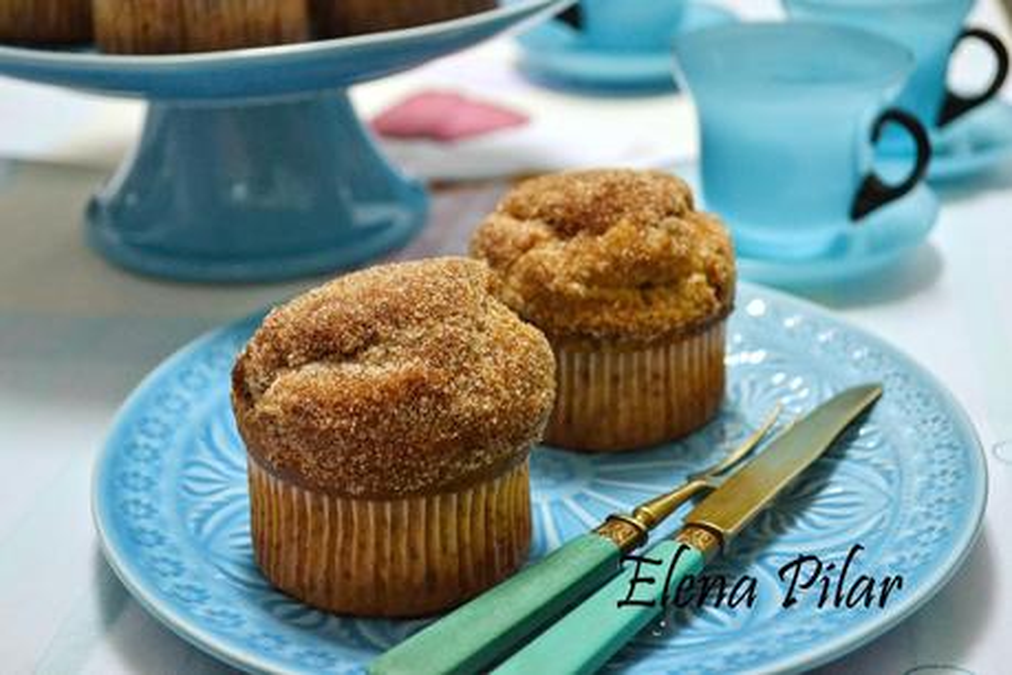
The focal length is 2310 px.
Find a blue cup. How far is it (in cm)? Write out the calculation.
Location: (794, 129)
Opposite edges: (766, 23), (827, 248)
Apparent size = √((827 − 766)² + (248 − 23)²) = 233 px
Real size ≈ 7.4 cm
Distance = focal length × real size / apparent size = 2310 × 7.4 / 233 = 73.4 cm
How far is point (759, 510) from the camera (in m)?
0.569
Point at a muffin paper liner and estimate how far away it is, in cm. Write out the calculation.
Location: (389, 543)
Opposite edges: (254, 545), (530, 539)
Apparent size = √((530 − 254)² + (545 − 539)²) = 276 px
Real size ≈ 6.6 cm
Distance = focal length × real size / apparent size = 2310 × 6.6 / 276 = 55.2 cm
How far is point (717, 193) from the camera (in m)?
0.748
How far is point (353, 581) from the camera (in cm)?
54.8
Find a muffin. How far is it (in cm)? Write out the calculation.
Location: (391, 440)
Opposite edges: (356, 612), (426, 263)
Apparent size = √((426 − 356)² + (612 − 263)²) = 356 px
Real size ≈ 8.5 cm
Distance = focal length × real size / apparent size = 2310 × 8.5 / 356 = 55.2 cm
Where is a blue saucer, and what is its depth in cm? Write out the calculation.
Location: (847, 248)
Opposite edges: (737, 259), (933, 228)
Apparent size = √((933 − 737)² + (259 − 228)²) = 198 px
Real size ≈ 6.3 cm
Distance = focal length × real size / apparent size = 2310 × 6.3 / 198 = 73.5 cm
